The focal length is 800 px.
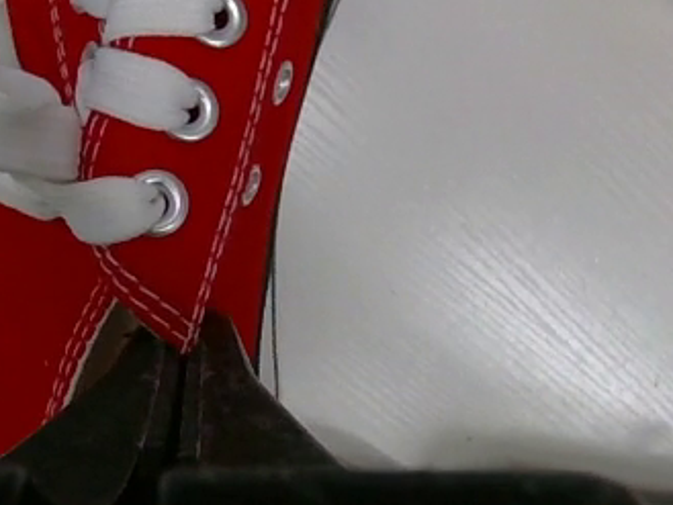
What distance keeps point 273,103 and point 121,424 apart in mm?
60

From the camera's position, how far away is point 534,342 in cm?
34.9

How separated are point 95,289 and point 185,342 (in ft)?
0.08

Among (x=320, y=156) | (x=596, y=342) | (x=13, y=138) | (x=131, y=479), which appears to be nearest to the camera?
(x=131, y=479)

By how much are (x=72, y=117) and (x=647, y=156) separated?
279mm

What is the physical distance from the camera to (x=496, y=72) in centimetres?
33.3

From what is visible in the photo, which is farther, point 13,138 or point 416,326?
point 416,326

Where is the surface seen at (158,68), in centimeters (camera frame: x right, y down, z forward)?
(-2.7, -2.8, 12.1)

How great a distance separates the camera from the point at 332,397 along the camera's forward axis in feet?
1.11

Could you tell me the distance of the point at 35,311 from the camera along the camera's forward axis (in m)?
0.14

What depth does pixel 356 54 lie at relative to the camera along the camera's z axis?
325 mm

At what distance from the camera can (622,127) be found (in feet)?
1.13

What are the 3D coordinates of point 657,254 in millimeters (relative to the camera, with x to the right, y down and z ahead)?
(131, 1, 351)

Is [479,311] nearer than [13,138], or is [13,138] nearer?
[13,138]

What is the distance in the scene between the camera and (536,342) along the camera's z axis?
1.145 feet

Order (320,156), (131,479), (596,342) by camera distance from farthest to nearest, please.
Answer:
(596,342) > (320,156) > (131,479)

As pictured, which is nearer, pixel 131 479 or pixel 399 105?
pixel 131 479

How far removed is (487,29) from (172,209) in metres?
0.24

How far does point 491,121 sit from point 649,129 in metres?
0.07

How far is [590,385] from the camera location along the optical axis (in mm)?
354

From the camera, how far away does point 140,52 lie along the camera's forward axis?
12.2 cm

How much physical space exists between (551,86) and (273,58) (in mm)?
234

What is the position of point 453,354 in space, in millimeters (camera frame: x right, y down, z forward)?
(47, 43, 345)
